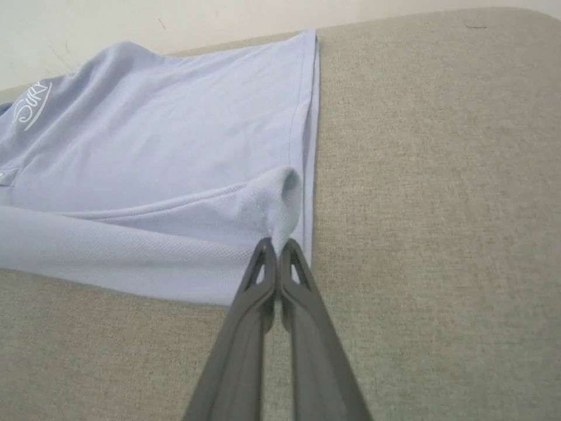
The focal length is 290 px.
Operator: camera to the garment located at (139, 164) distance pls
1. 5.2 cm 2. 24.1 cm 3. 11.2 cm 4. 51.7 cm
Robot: 2.
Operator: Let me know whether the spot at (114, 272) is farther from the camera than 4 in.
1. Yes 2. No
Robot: 1.
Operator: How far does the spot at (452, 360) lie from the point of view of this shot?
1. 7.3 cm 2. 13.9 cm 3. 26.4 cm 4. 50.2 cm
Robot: 2.
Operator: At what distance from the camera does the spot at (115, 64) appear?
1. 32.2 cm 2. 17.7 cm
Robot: 1.
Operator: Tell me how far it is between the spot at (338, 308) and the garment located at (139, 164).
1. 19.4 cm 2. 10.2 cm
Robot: 1.
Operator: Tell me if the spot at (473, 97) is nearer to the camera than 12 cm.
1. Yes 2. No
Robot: 2.
